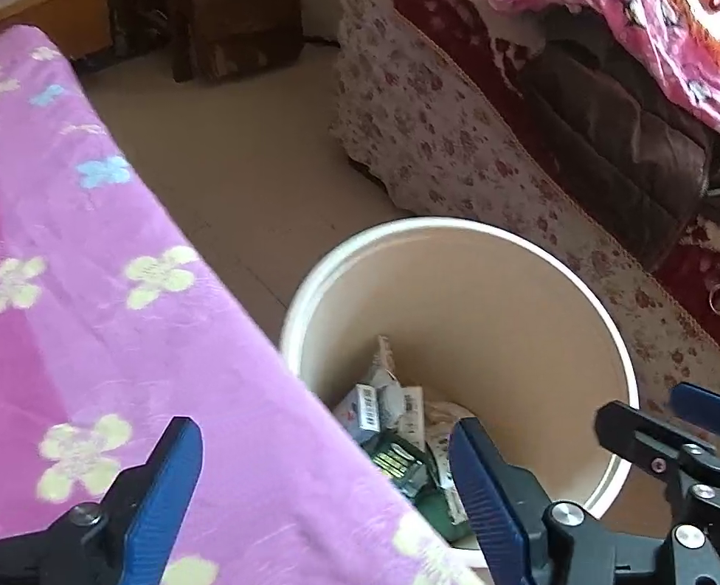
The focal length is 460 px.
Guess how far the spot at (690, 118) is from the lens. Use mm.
410
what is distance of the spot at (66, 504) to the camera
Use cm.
12.2
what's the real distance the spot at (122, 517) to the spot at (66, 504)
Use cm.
8.6
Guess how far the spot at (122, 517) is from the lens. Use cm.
6.9
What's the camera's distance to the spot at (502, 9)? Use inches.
17.9
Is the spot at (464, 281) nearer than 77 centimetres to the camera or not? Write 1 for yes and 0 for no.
1
